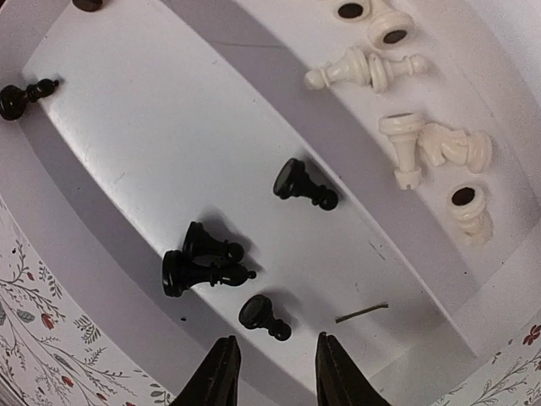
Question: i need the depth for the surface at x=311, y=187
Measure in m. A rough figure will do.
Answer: About 0.10 meters.

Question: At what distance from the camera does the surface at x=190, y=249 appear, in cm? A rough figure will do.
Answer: About 11 centimeters.

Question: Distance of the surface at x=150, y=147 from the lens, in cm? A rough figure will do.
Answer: About 11 centimeters.

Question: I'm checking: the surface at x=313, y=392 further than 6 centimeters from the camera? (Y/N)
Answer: Y.

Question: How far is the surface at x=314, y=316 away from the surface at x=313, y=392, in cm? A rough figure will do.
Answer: About 5 centimeters.

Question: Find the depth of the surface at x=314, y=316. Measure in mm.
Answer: About 121 millimeters.

